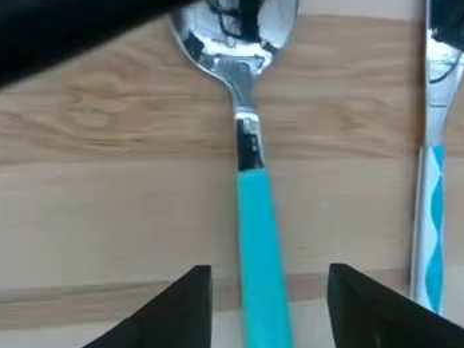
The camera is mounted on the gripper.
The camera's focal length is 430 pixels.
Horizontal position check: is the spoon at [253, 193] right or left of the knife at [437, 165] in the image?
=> Left.
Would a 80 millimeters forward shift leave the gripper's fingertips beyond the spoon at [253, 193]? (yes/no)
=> Yes.
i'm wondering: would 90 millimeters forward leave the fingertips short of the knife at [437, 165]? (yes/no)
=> No.
